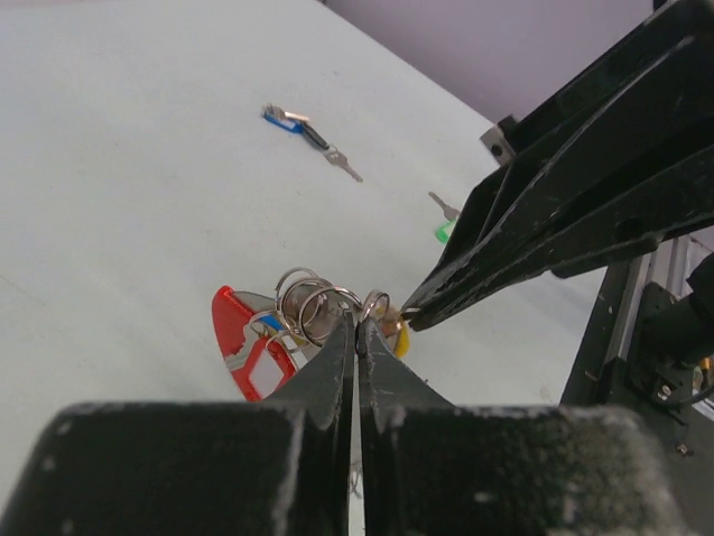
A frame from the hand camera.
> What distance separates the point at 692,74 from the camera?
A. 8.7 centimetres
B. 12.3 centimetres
B
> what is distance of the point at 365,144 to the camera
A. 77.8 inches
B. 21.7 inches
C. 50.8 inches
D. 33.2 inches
B
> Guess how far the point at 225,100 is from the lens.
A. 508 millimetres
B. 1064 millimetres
A
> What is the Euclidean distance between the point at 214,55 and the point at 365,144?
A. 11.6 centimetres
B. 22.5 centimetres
B
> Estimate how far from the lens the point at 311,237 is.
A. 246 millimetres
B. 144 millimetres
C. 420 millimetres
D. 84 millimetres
C
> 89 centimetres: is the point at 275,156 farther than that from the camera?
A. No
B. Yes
A
